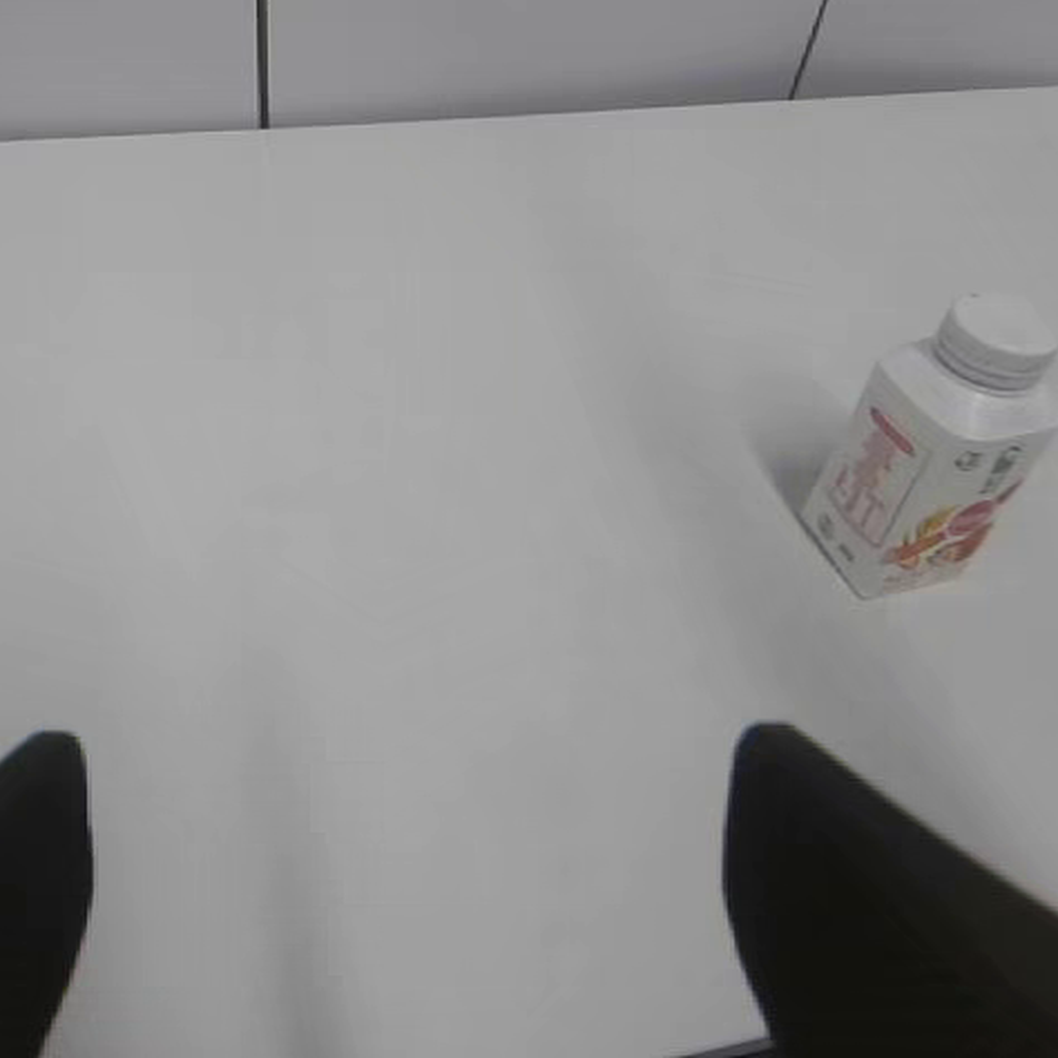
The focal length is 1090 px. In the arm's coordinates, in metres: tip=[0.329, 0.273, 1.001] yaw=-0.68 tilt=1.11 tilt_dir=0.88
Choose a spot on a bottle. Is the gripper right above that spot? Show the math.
Bottle: pixel (956, 416)
Going straight down, the gripper lands: below the image
Offset right in the image: about 0.201 m
Offset up in the image: about 0.229 m
Image right, in the arm's axes = (cos(yaw), sin(yaw)) = (cos(-0.68), sin(-0.68)) = (0.778, -0.629)
Image up, in the arm's axes = (-sin(yaw), cos(yaw)) = (0.629, 0.778)
Move = offset right * image right + offset up * image up = 0.201 * (0.778, -0.629) + 0.229 * (0.629, 0.778) = (0.300, 0.052) m
New position = tip + move = (0.329, 0.273) + (0.300, 0.052) = (0.629, 0.325) m
Distance to move = sqrt(0.300^2 + 0.052^2) = 0.304 m
Lined up (within 0.02 m)? 0.304 >= 0.02, so no
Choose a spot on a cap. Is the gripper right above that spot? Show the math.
Cap: pixel (996, 342)
Going straight down, the gripper lands: below the image
Offset right in the image: about 0.208 m
Offset up in the image: about 0.240 m
Image right, in the arm's axes = (cos(yaw), sin(yaw)) = (cos(-0.68), sin(-0.68)) = (0.778, -0.629)
Image up, in the arm's axes = (-sin(yaw), cos(yaw)) = (0.629, 0.778)
Move = offset right * image right + offset up * image up = 0.208 * (0.778, -0.629) + 0.240 * (0.629, 0.778) = (0.313, 0.056) m
New position = tip + move = (0.329, 0.273) + (0.313, 0.056) = (0.642, 0.329) m
Distance to move = sqrt(0.313^2 + 0.056^2) = 0.318 m
Lined up (within 0.02 m)? 0.318 >= 0.02, so no
